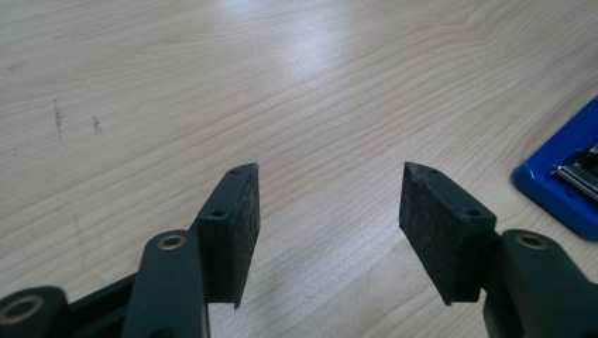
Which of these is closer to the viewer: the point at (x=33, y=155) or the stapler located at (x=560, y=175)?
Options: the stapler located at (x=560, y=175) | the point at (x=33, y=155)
the stapler located at (x=560, y=175)
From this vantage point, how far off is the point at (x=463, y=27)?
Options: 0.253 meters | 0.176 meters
0.253 meters
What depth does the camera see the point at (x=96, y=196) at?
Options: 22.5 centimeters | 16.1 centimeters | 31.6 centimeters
16.1 centimeters
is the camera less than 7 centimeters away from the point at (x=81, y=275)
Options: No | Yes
No
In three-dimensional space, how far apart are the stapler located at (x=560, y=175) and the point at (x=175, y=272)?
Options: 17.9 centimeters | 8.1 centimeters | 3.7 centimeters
17.9 centimeters
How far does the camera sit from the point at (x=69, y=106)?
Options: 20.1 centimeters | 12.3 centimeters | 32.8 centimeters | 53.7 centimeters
20.1 centimeters
